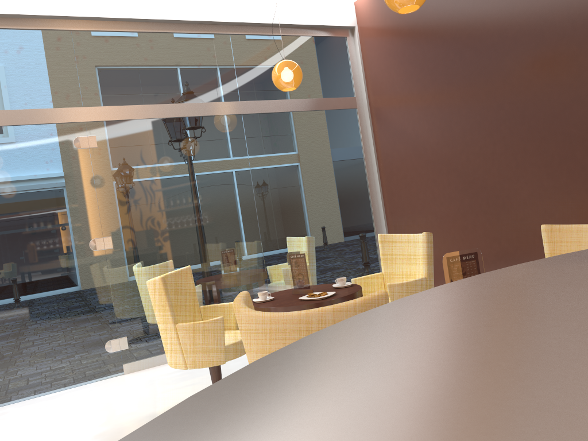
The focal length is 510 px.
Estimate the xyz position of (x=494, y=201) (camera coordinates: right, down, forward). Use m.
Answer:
(1.88, -0.18, 4.78)

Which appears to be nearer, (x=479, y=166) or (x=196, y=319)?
(x=196, y=319)

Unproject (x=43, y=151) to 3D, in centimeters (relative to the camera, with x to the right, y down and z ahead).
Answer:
(-236, -65, 479)

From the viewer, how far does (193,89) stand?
5.46 m

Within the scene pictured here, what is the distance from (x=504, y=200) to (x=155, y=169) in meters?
3.42

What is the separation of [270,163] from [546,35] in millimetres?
2999

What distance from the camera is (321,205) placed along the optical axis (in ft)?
19.9

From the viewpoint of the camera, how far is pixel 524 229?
4.50 m

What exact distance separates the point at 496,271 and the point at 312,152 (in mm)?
4970

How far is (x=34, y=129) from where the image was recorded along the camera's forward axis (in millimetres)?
4763

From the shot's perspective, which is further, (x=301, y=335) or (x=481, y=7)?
(x=481, y=7)

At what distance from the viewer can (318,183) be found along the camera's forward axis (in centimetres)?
607

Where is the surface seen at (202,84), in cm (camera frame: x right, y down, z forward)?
(-98, -147, 550)

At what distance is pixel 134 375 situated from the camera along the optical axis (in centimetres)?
491

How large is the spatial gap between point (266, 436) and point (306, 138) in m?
5.68

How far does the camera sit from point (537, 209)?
4337 mm

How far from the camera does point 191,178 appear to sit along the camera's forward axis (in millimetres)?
5394

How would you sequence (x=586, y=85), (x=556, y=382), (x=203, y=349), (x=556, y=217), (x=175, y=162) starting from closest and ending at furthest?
(x=556, y=382)
(x=203, y=349)
(x=586, y=85)
(x=556, y=217)
(x=175, y=162)

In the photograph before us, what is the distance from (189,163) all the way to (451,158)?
2.73 meters

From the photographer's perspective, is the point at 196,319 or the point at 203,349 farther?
the point at 196,319

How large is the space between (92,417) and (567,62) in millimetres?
4512

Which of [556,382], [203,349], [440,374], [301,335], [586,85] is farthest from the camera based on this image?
[586,85]

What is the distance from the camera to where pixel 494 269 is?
4899 millimetres
